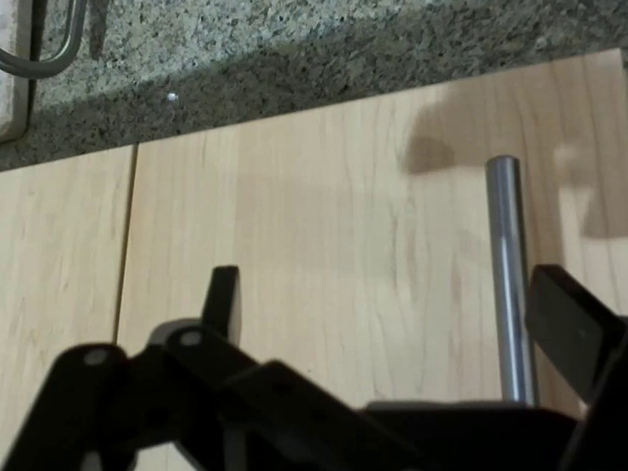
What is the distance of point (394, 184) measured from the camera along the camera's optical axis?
0.247 meters

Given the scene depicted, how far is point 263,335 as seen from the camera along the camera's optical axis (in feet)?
0.836

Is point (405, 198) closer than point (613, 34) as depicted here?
Yes

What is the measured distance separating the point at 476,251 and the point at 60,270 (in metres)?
0.247

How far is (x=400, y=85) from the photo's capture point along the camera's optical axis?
0.608m

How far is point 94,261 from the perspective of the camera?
0.314m

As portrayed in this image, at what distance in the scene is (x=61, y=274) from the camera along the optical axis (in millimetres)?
324

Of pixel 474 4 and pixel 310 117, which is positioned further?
pixel 474 4

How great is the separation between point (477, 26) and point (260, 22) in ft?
0.943

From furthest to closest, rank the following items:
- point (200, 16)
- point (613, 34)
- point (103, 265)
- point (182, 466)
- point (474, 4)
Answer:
point (200, 16)
point (474, 4)
point (613, 34)
point (103, 265)
point (182, 466)

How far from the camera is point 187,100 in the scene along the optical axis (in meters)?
0.740

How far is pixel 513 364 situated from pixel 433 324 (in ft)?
0.135

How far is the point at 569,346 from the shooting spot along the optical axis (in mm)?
142

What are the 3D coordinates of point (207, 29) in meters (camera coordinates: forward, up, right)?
(0.757, 0.294, -0.152)

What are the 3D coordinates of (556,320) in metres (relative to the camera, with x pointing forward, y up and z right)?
(0.148, -0.023, 0.065)

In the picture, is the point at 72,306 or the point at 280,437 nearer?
the point at 280,437

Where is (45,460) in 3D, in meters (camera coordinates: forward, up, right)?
(0.080, -0.034, -0.041)

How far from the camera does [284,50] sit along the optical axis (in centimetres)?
68.8

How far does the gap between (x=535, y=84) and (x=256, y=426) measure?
20.3cm

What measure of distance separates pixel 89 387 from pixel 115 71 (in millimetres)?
825

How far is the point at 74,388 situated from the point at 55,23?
100.6 cm

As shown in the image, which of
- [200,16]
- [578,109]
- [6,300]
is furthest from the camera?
[200,16]

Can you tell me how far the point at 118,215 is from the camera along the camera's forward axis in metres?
0.315
